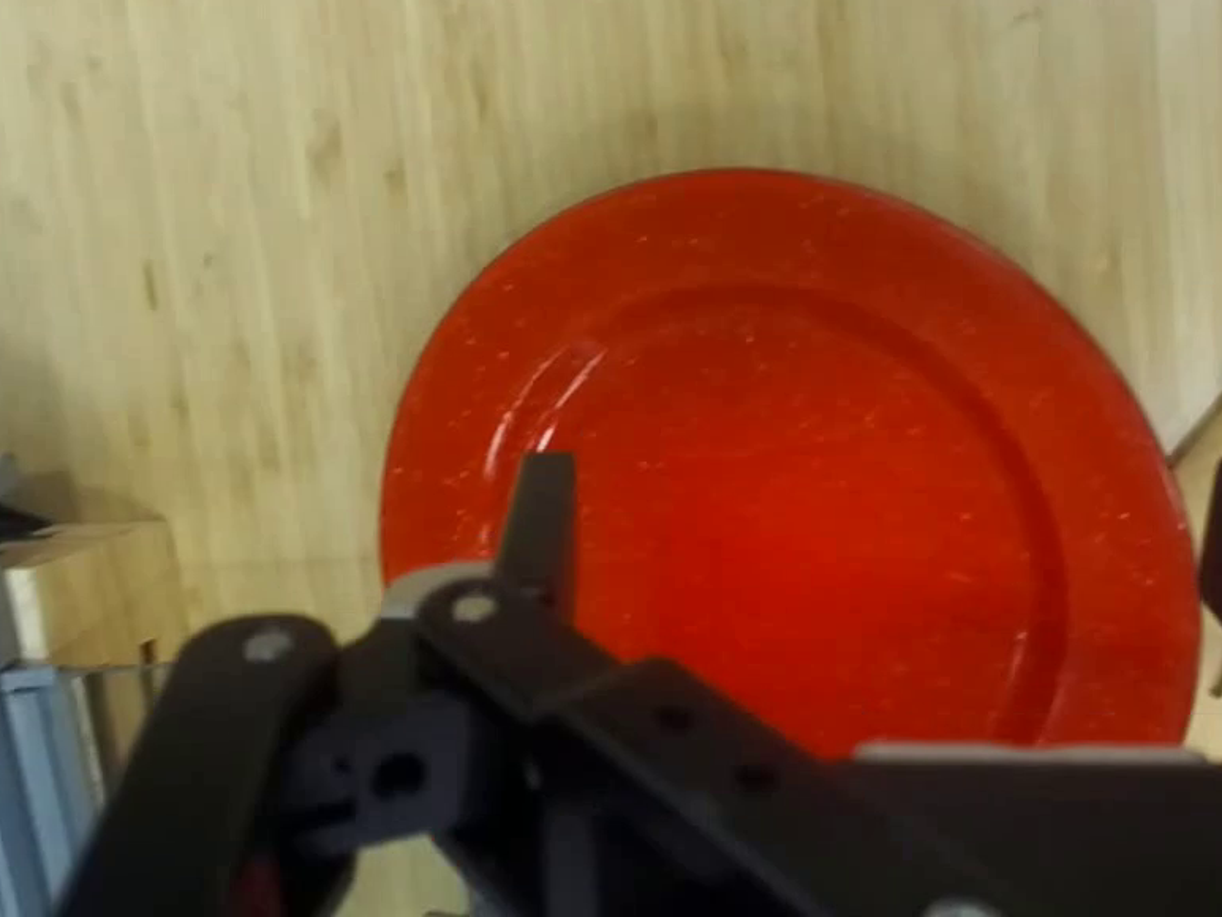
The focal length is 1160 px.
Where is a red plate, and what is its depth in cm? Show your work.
Pixel: (884, 535)
Endpoints: (451, 311), (1198, 615)
Size in pixels = sqrt((1198 - 451)^2 + (615 - 311)^2) = 806 px
True size: about 24.2 cm
Distance from the camera = focal length * true size / size in pixels = 1160 * 24.2 / 806 = 34.8 cm
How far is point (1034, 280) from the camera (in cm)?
31.8
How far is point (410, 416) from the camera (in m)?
0.396
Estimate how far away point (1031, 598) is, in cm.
34.5
